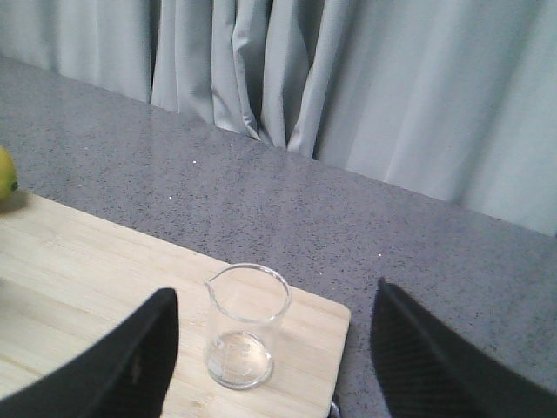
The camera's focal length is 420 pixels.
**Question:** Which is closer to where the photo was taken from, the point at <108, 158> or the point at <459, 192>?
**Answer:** The point at <108, 158> is nearer.

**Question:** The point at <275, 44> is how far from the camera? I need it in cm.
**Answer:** The point at <275, 44> sits about 57.5 cm away.

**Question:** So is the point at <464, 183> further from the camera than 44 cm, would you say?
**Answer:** yes

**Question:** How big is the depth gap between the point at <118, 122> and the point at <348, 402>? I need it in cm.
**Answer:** 32.9 cm more distance.

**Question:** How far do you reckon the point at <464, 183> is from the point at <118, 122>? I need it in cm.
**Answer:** Straight line: 49.4 cm.

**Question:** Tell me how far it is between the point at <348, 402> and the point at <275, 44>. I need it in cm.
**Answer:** My estimate is 45.2 cm.

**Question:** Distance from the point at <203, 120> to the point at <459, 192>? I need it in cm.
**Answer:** Estimated: 40.2 cm.

